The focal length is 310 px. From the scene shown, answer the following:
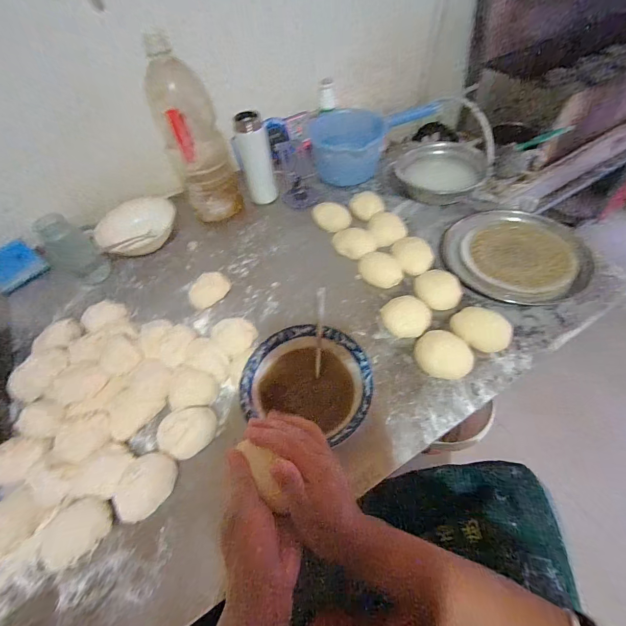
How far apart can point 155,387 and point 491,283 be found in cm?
56.4

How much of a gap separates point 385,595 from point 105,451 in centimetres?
37.6

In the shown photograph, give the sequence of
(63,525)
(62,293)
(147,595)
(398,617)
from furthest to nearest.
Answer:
1. (62,293)
2. (63,525)
3. (147,595)
4. (398,617)

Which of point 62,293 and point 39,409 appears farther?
point 62,293

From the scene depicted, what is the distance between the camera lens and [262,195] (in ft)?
2.30

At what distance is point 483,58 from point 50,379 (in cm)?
133.2

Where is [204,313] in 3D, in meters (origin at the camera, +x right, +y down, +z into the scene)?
(-0.196, 0.001, 0.560)

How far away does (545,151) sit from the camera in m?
0.84

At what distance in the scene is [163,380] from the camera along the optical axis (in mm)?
464

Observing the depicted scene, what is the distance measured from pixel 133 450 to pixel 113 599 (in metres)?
0.15

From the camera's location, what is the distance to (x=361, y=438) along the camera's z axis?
0.41 meters

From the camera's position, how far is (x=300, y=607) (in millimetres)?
261

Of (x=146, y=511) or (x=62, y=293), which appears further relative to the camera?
(x=62, y=293)

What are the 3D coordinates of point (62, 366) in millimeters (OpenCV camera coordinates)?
(-389, 83, 479)

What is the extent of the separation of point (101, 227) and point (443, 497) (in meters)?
0.82

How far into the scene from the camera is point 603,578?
1019 mm

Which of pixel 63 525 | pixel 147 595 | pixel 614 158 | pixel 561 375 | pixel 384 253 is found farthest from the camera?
pixel 561 375

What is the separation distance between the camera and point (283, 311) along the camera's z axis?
54.4 centimetres

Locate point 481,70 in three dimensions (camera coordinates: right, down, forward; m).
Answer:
(0.514, -0.740, 0.941)

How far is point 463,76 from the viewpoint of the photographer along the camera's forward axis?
1002 millimetres

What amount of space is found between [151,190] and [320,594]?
79.8 cm

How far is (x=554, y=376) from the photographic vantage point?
2.03 meters

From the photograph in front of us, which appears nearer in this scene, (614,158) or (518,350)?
(518,350)
